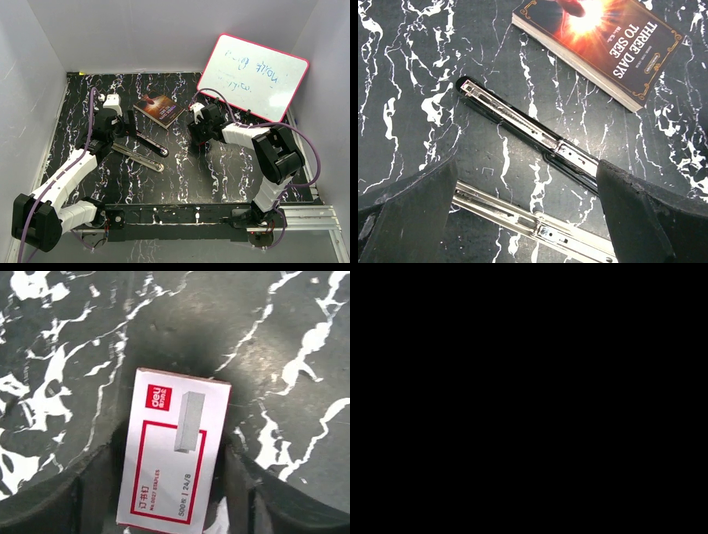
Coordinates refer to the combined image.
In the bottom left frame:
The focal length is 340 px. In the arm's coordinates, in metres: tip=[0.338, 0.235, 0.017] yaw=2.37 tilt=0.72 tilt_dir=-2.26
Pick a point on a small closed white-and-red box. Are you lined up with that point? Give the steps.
Small closed white-and-red box: at (174, 448)
Where the gripper would land, going straight down: (166, 452)
Gap right in the picture ≈ 0.005 m
Gap up in the picture ≈ 0.003 m
Picture right, in the arm's axes = (cos(yaw), sin(yaw)) = (cos(2.37), sin(2.37)) = (-0.717, 0.697)
Picture up, in the arm's axes = (-sin(yaw), cos(yaw)) = (-0.697, -0.717)
Move = gap right × picture right + gap up × picture up = 0.005 × (-0.717, 0.697) + 0.003 × (-0.697, -0.717) = (-0.006, 0.001) m
Target = tip + move = (0.338, 0.235) + (-0.006, 0.001) = (0.332, 0.236) m
Distance to move = √((-0.006)² + 0.001²) = 0.006 m
Lined up (within 0.02 m)? 0.006 < 0.02, so yes
